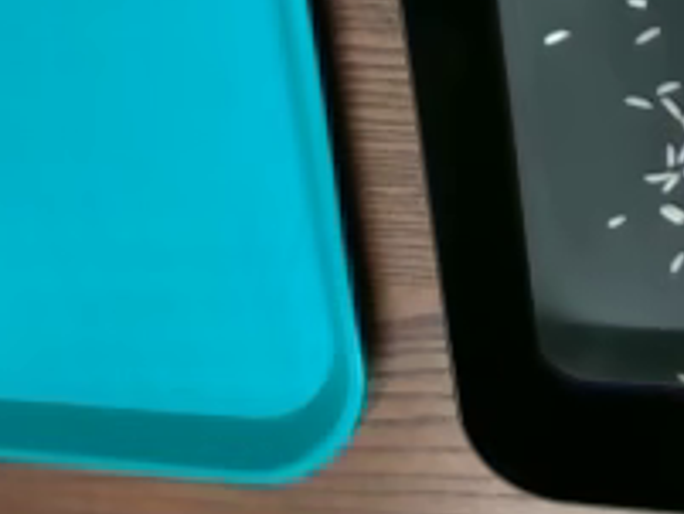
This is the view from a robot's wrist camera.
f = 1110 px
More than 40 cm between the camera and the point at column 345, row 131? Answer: No.
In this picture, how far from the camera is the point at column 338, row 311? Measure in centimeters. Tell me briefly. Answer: About 31.5 cm from the camera.
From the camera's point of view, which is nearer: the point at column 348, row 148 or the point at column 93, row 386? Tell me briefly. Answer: Looks like the point at column 348, row 148.
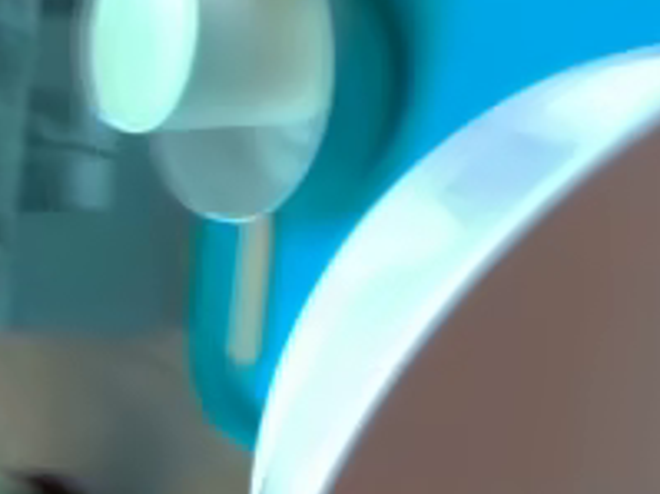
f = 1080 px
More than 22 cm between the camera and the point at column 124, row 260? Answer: Yes.
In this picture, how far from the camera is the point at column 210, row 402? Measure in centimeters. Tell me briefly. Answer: About 50.9 cm from the camera.
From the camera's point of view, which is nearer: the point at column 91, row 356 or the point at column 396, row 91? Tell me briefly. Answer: Looks like the point at column 396, row 91.
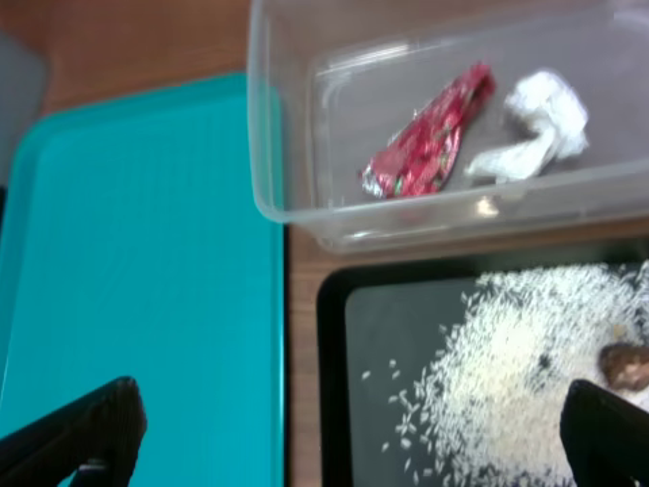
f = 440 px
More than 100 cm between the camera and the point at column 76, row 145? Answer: No.
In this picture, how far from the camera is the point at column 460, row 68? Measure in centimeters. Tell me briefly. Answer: About 36.3 cm from the camera.
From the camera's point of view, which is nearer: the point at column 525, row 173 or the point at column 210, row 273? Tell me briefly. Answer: Looks like the point at column 525, row 173.
